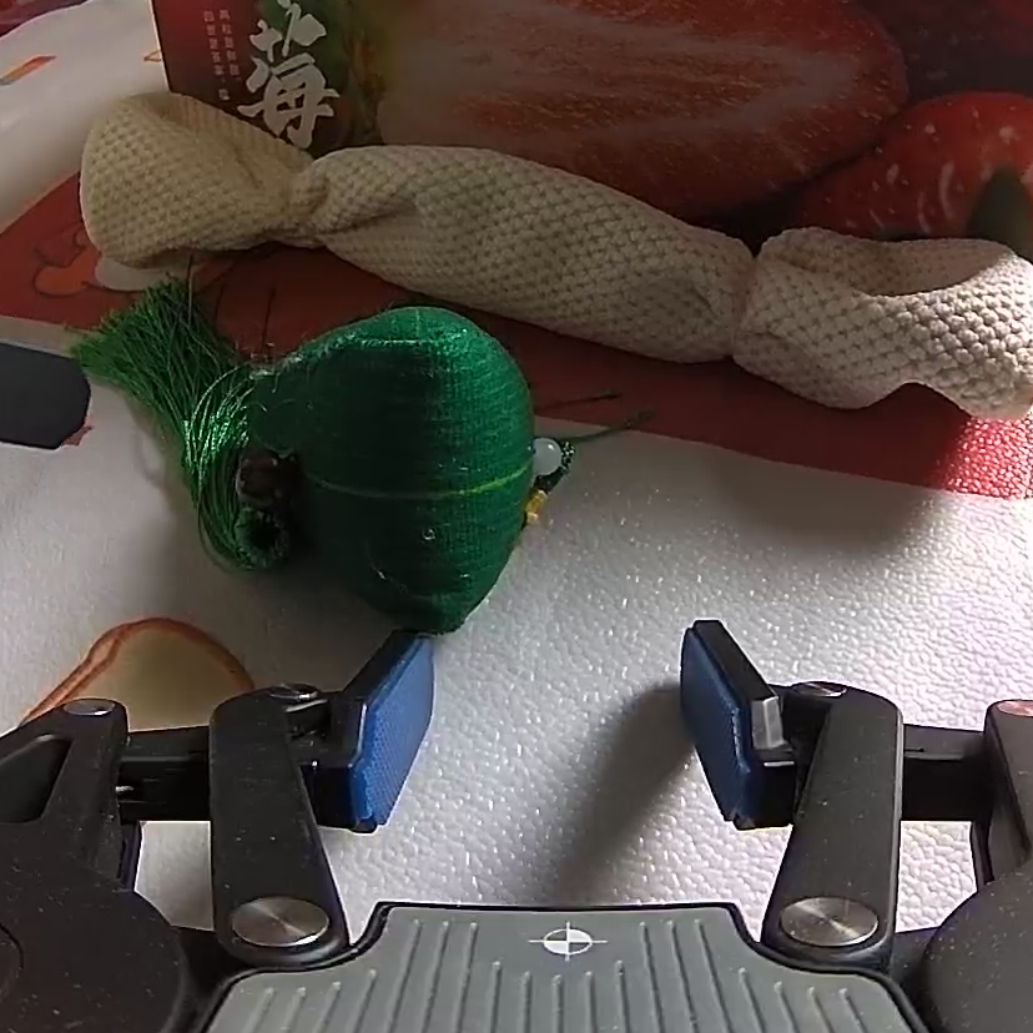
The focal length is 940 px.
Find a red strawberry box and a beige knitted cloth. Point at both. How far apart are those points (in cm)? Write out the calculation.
Red strawberry box: at (762, 16), depth ≈ 21.8 cm
Beige knitted cloth: at (846, 321), depth ≈ 19.7 cm
Gap in the image plane ≈ 8.3 cm
Depth gap = 21.8 - 19.7 = 2.1 cm
Distance = √(gap in the image plane² + depth gap²) = √(8.3² + 2.1²) = 8.6 cm
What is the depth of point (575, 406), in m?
0.231
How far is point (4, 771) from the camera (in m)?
0.075
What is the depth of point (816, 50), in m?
0.220
